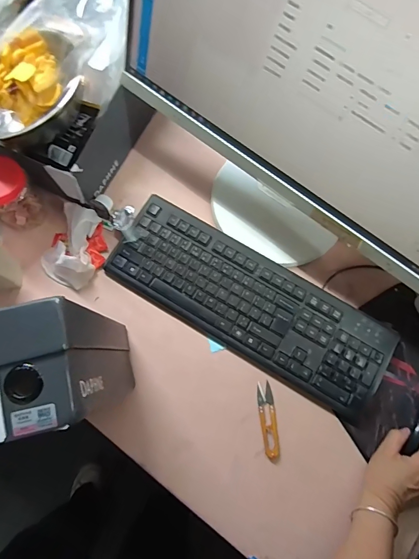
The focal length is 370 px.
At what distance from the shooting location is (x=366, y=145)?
1.354 ft

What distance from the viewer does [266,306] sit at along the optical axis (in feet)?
1.837

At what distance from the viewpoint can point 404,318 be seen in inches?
22.97

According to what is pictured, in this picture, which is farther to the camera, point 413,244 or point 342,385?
point 342,385

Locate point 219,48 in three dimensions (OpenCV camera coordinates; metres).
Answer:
(0.012, -0.274, 0.440)

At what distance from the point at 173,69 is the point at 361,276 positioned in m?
0.414

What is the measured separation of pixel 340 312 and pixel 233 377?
0.622ft

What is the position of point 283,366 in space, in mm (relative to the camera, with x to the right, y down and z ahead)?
(108, 128, 544)

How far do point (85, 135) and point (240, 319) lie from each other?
0.349 metres

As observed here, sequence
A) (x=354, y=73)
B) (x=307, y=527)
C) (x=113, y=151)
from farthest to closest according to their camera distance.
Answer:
(x=113, y=151)
(x=307, y=527)
(x=354, y=73)

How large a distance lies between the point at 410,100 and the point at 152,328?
16.84 inches

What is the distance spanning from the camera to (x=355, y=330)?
1.828ft

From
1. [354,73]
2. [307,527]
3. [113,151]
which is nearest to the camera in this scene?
[354,73]

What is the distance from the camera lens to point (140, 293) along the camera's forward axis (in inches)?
22.43

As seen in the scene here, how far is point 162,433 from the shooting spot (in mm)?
542

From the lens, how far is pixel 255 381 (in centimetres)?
55.2

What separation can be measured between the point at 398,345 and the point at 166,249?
0.393 m

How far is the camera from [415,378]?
567mm

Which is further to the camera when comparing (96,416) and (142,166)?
(142,166)

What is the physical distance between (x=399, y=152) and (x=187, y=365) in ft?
1.283

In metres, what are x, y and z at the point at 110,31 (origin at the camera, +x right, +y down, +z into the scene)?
(-0.134, -0.336, 0.503)

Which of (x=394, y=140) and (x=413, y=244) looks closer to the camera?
(x=394, y=140)

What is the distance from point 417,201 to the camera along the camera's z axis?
418 millimetres
